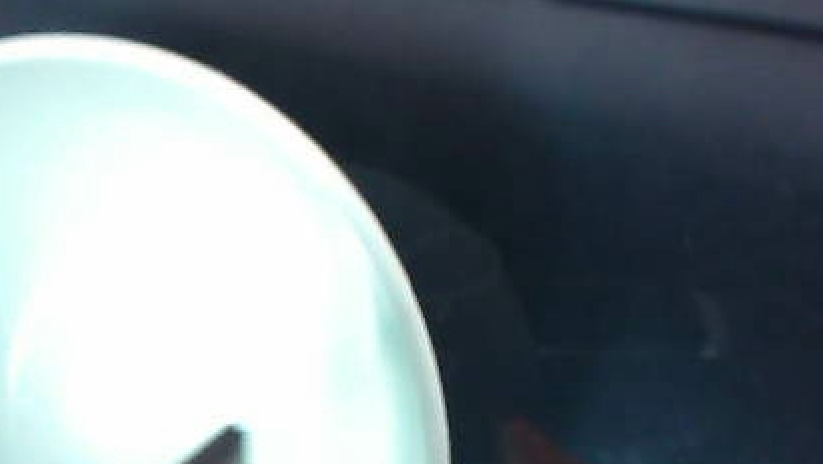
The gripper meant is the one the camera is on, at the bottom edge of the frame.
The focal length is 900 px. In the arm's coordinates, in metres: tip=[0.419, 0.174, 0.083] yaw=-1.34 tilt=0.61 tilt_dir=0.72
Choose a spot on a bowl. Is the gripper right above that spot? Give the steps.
Bowl: at (14, 359)
Spot straight below the gripper: (401, 446)
Offset right in the image ≈ -0.084 m
Offset up in the image ≈ 0.013 m
Image right, in the arm's axes = (cos(yaw), sin(yaw)) = (cos(-1.34), sin(-1.34)) = (0.229, -0.973)
Image up, in the arm's axes = (-sin(yaw), cos(yaw)) = (0.973, 0.229)
Move = offset right × image right + offset up × image up = -0.084 × (0.229, -0.973) + 0.013 × (0.973, 0.229) = (-0.007, 0.085) m
Target = tip + move = (0.419, 0.174) + (-0.007, 0.085) = (0.412, 0.259) m
Length of the move = √((-0.007)² + 0.085²) = 0.085 m
Lined up (within 0.02 m)? 0.085 ≥ 0.02, so no
